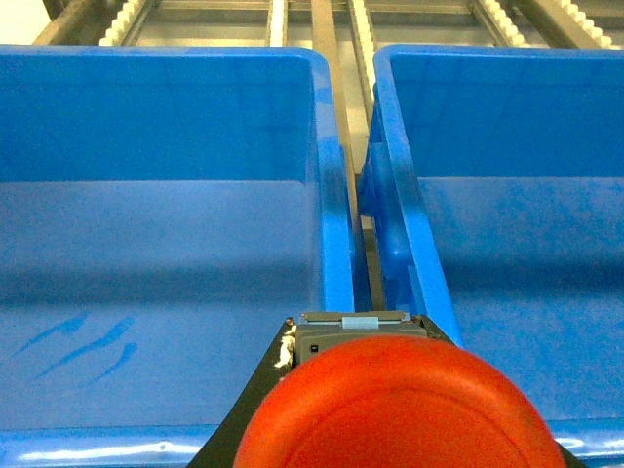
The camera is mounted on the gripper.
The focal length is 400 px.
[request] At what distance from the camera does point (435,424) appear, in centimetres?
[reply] 6.2 centimetres
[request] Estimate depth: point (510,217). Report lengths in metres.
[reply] 0.451 metres
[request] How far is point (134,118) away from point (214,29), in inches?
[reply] 24.8 inches
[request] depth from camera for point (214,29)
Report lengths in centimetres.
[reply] 89.4 centimetres
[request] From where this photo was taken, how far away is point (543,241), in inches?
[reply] 17.2 inches
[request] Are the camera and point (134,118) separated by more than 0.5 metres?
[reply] No
